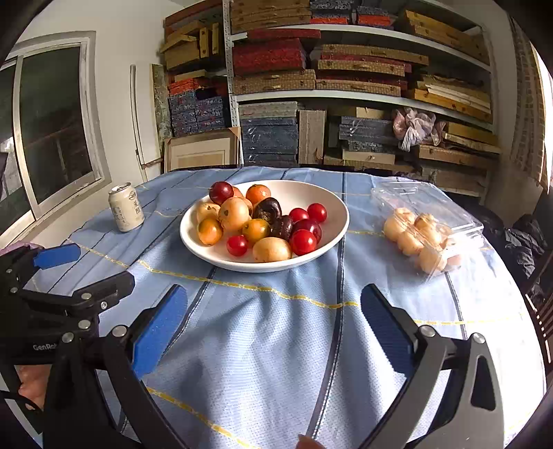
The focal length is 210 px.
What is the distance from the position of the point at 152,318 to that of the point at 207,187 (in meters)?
0.51

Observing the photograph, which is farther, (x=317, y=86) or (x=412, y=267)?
(x=317, y=86)

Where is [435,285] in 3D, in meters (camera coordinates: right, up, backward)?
(0.207, -0.075, -0.205)

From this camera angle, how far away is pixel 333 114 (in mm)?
1235

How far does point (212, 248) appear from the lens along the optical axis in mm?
291

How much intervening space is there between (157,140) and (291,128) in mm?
1054

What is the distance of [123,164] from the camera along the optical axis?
1.19m

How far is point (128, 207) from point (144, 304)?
229mm

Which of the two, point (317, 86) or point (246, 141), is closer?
point (317, 86)

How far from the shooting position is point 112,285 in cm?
10.6

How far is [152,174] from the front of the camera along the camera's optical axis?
1458 millimetres

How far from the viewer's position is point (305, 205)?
0.39 meters

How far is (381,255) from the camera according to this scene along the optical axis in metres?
0.27

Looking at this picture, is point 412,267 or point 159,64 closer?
point 412,267

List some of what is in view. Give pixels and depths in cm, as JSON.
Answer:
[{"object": "red plum", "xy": [221, 192], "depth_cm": 32.5}, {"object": "white drink can", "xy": [125, 207], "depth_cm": 34.2}, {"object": "white plate", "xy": [311, 193], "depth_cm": 39.1}]

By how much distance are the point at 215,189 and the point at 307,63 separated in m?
1.24

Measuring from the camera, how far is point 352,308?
19.9cm

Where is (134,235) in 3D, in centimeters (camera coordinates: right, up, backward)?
(-27.1, -1.7, -35.4)
